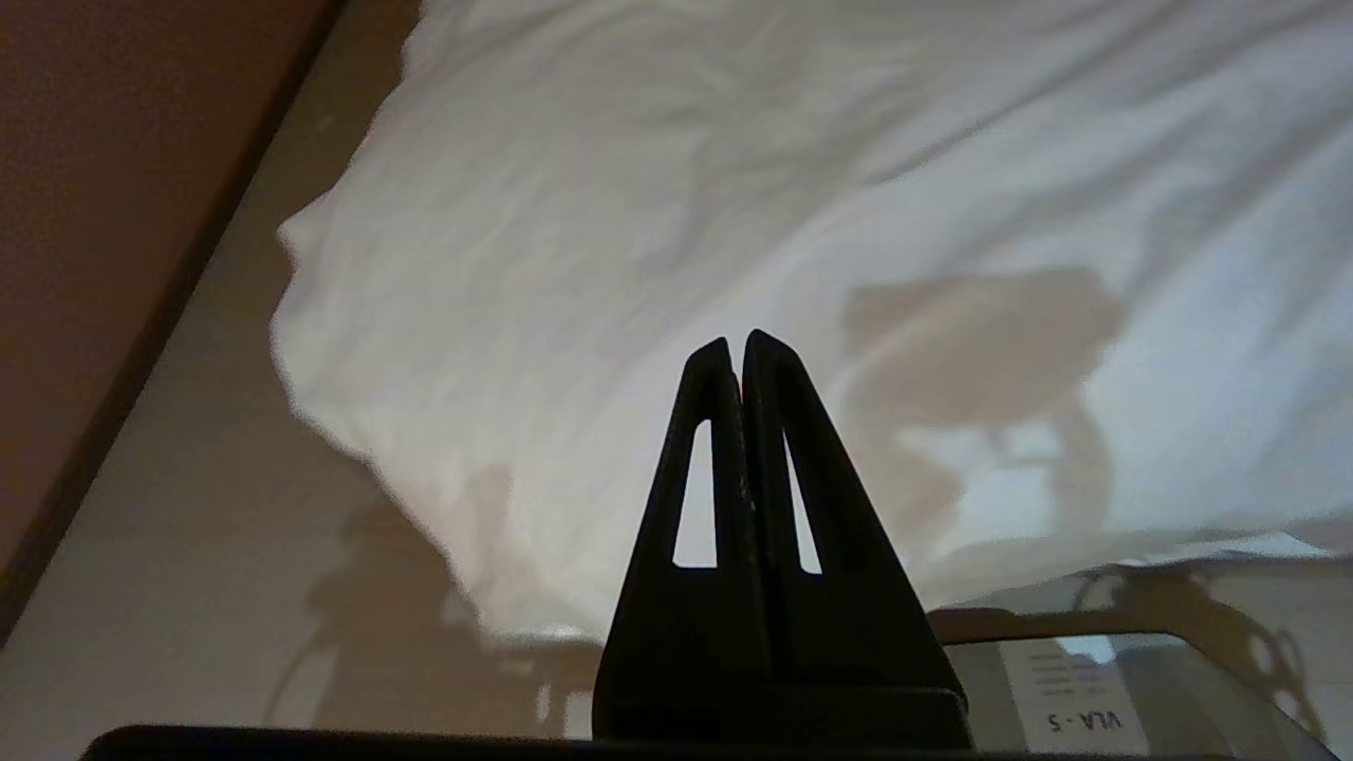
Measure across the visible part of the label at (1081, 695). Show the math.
Real span ≈ 10.0 cm
Opposite edges: (1018, 713), (1124, 684)
Apparent span = √((1124 − 1018)² + (713 − 684)²) = 110 px
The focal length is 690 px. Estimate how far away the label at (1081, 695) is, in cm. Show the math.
Depth = focal length × real span ÷ apparent span = 690 × 10.0 ÷ 110 = 62.7 cm
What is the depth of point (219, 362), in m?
1.072
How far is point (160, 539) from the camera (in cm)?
94.1
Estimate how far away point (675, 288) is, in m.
0.388
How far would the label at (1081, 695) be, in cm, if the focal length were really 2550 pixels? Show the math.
Depth = focal length × real span ÷ apparent span = 2550 × 10.0 ÷ 110 = 231.8 cm
